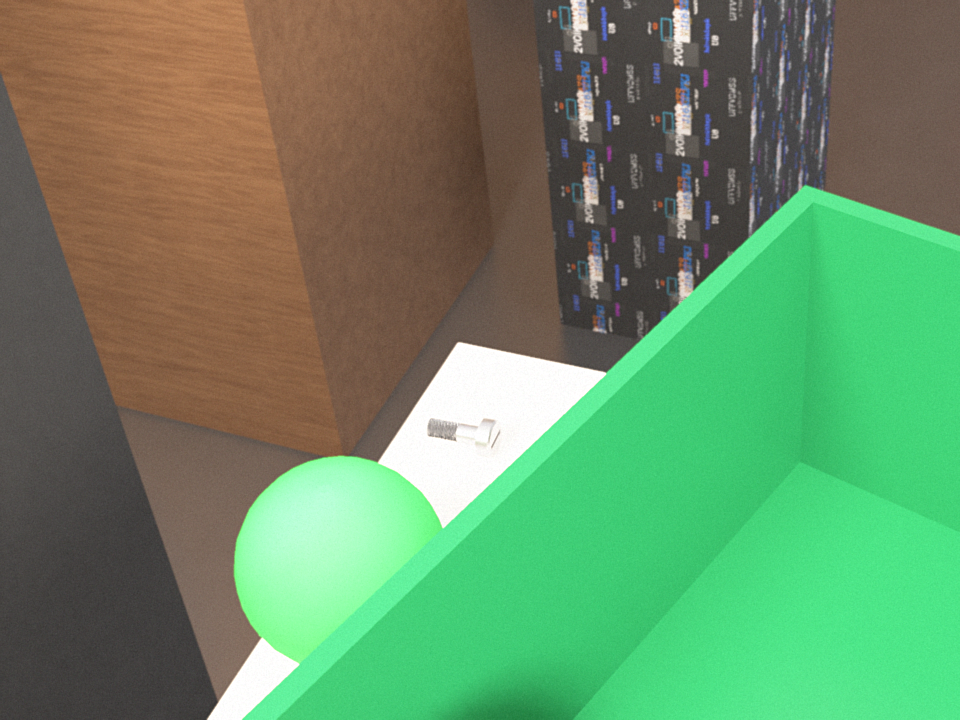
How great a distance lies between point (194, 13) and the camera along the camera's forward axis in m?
1.549

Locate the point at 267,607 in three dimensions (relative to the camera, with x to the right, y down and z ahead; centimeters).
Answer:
(-6.7, 7.8, 47.6)

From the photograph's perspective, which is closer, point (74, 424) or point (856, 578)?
point (856, 578)

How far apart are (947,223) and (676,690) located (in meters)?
1.827

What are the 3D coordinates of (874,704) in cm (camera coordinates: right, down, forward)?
(12.5, 10.9, 47.8)

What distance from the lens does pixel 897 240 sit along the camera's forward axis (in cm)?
47.4

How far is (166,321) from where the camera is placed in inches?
74.54

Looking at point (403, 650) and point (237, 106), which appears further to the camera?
point (237, 106)

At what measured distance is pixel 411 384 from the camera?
2.033 metres

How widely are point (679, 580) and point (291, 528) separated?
0.134m

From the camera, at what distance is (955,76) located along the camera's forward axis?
8.145 ft

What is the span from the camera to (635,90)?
179.8cm

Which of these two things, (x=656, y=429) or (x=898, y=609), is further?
(x=898, y=609)

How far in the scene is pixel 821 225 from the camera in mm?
490

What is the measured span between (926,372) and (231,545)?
1.433 metres

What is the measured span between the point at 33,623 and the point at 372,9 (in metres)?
1.139

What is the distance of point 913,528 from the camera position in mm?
532
